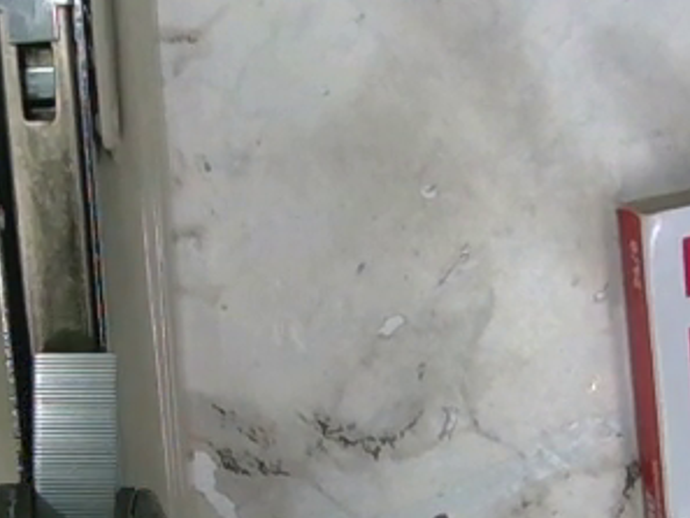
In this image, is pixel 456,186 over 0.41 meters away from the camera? no
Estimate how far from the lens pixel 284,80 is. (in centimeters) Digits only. 17.1
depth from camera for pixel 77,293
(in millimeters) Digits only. 140
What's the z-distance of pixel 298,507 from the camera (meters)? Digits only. 0.188
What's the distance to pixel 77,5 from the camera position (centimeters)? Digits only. 13.5
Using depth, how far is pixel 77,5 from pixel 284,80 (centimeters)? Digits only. 4.4
